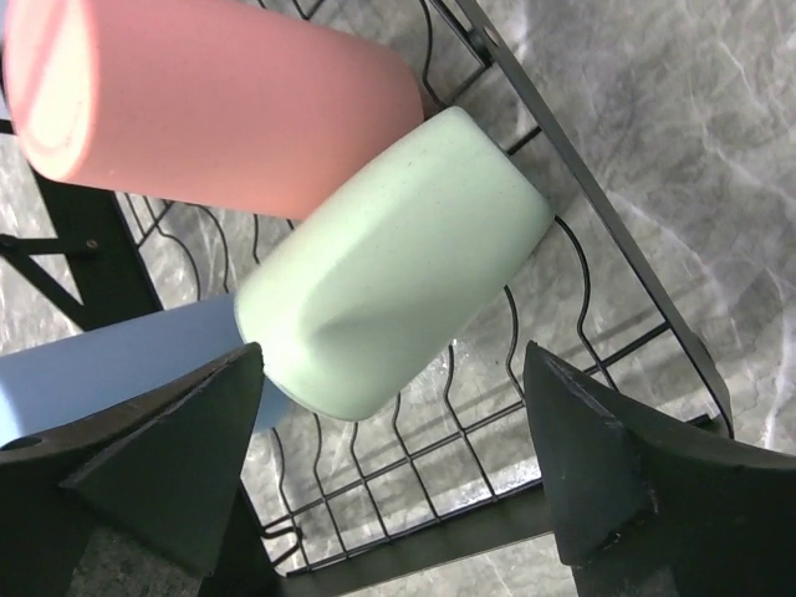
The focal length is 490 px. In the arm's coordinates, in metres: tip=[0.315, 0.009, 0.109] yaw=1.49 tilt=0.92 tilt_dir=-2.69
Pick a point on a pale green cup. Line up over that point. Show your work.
Pale green cup: pixel (355, 304)
Spot straight below the gripper: (430, 343)
Gap right in the image ≈ -0.015 m
Gap up in the image ≈ 0.015 m
Image right, in the arm's axes = (cos(yaw), sin(yaw)) = (cos(1.49), sin(1.49)) = (0.081, 0.997)
Image up, in the arm's axes = (-sin(yaw), cos(yaw)) = (-0.997, 0.081)
Move = gap right × image right + gap up × image up = -0.015 × (0.081, 0.997) + 0.015 × (-0.997, 0.081) = (-0.016, -0.014) m
New position = tip + move = (0.315, 0.009) + (-0.016, -0.014) = (0.299, -0.005) m
Distance to move = √((-0.016)² + (-0.014)²) = 0.021 m
Lined up before the move (within 0.02 m)? 0.021 ≥ 0.02, so no
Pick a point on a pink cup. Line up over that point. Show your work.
Pink cup: pixel (230, 105)
Spot straight below the gripper: (430, 343)
Gap right in the image ≈ -0.041 m
Gap up in the image ≈ 0.075 m
Image right, in the arm's axes = (cos(yaw), sin(yaw)) = (cos(1.49), sin(1.49)) = (0.081, 0.997)
Image up, in the arm's axes = (-sin(yaw), cos(yaw)) = (-0.997, 0.081)
Move = gap right × image right + gap up × image up = -0.041 × (0.081, 0.997) + 0.075 × (-0.997, 0.081) = (-0.078, -0.035) m
New position = tip + move = (0.315, 0.009) + (-0.078, -0.035) = (0.237, -0.026) m
Distance to move = √((-0.078)² + (-0.035)²) = 0.085 m
Lined up before the move (within 0.02 m)? 0.085 ≥ 0.02, so no
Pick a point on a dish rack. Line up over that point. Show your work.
Dish rack: pixel (106, 229)
Spot straight below the gripper: (430, 343)
Gap right in the image ≈ -0.281 m
Gap up in the image ≈ 0.041 m
Image right, in the arm's axes = (cos(yaw), sin(yaw)) = (cos(1.49), sin(1.49)) = (0.081, 0.997)
Image up, in the arm's axes = (-sin(yaw), cos(yaw)) = (-0.997, 0.081)
Move = gap right × image right + gap up × image up = -0.281 × (0.081, 0.997) + 0.041 × (-0.997, 0.081) = (-0.064, -0.277) m
New position = tip + move = (0.315, 0.009) + (-0.064, -0.277) = (0.251, -0.268) m
Distance to move = √((-0.064)² + (-0.277)²) = 0.284 m
Lined up before the move (within 0.02 m)? 0.284 ≥ 0.02, so no
